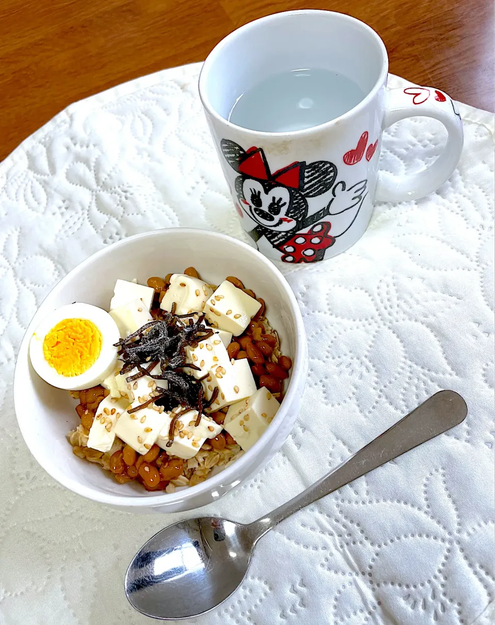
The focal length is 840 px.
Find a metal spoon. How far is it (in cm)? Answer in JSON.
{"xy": [230, 545], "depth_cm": 35.0}
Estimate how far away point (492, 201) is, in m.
0.409
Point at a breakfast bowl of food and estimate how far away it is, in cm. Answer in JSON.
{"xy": [161, 371], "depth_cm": 36.6}
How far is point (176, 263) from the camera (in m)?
0.402
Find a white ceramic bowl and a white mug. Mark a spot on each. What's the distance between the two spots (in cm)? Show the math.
White ceramic bowl: at (99, 291), depth: about 39.3 cm
White mug: at (325, 156), depth: about 34.6 cm
Difference across the image: about 11.5 cm
Depth difference = 39.3 - 34.6 = 4.7 cm
Straight-line distance = sqrt(difference across the image^2 + depth difference^2) = sqrt(11.5^2 + 4.7^2) = 12.4 cm
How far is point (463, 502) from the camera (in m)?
0.345
